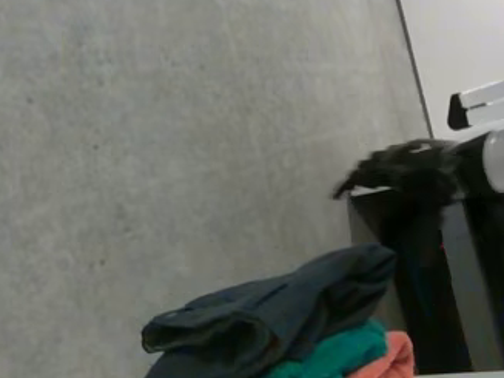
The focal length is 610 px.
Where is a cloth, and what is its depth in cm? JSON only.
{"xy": [227, 335], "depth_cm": 54.4}
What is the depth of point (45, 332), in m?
0.801
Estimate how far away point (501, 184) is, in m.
0.562
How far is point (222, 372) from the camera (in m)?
0.536
